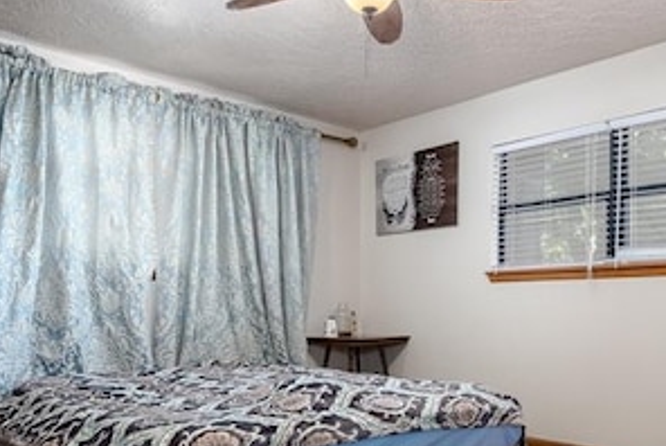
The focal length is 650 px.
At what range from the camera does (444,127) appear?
4.80 metres

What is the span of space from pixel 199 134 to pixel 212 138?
91 millimetres

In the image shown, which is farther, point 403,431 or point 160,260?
point 160,260

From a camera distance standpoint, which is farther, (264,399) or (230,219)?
(230,219)

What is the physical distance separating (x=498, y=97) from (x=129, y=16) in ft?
7.41

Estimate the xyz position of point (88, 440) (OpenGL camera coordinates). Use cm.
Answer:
(-83, -76, -237)

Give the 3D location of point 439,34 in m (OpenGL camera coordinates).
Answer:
(0.59, 0.99, -3.55)

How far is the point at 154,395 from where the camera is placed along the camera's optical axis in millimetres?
3066

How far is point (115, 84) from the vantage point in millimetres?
4234

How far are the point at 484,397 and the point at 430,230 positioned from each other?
6.58 ft

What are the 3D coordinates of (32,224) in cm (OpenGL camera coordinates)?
(-156, -3, -385)

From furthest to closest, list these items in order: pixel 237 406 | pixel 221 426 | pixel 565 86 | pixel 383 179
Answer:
pixel 383 179 → pixel 565 86 → pixel 237 406 → pixel 221 426

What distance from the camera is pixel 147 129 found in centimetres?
435

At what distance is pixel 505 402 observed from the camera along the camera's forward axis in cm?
299

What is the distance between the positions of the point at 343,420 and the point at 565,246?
206 centimetres

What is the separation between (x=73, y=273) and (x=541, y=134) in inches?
114

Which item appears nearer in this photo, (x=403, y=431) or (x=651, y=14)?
(x=403, y=431)

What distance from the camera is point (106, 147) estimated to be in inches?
164

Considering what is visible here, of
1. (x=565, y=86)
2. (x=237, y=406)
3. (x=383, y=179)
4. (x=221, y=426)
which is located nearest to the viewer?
(x=221, y=426)

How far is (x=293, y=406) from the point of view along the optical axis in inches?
103

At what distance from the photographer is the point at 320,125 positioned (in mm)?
5316

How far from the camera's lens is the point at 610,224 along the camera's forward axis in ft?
11.9

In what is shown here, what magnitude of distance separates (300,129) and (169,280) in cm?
148
